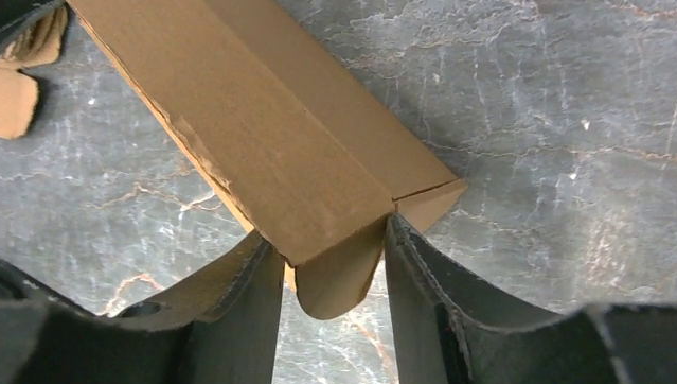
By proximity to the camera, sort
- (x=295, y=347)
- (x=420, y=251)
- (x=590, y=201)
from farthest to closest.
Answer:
(x=295, y=347) > (x=590, y=201) > (x=420, y=251)

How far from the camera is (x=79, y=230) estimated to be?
1.192 feet

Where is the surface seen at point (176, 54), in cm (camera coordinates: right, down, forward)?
(-5.6, -4.8, 15.7)

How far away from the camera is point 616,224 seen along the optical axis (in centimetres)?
20.3

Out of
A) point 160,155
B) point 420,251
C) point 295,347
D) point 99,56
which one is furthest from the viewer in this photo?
point 99,56

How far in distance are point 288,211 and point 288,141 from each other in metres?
0.026

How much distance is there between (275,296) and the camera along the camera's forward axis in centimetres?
12.4

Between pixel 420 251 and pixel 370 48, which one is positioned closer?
pixel 420 251

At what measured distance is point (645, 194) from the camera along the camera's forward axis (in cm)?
19.8

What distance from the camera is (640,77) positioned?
0.195 metres

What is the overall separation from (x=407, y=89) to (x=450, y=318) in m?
0.188

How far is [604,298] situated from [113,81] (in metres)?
0.342

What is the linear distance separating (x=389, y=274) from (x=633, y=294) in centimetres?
13.8

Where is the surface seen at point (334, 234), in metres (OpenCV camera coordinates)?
(-0.001, 0.012, 0.128)

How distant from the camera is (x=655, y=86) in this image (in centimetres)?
19.3

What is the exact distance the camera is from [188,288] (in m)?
0.088

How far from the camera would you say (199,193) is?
30.7cm

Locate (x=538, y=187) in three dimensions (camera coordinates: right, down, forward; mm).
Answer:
(95, -2, 216)

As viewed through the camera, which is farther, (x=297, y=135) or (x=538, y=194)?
(x=538, y=194)

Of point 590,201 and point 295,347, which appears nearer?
point 590,201

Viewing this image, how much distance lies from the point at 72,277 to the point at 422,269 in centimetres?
36.3

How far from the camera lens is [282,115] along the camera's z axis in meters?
0.150

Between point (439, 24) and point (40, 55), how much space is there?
0.323m
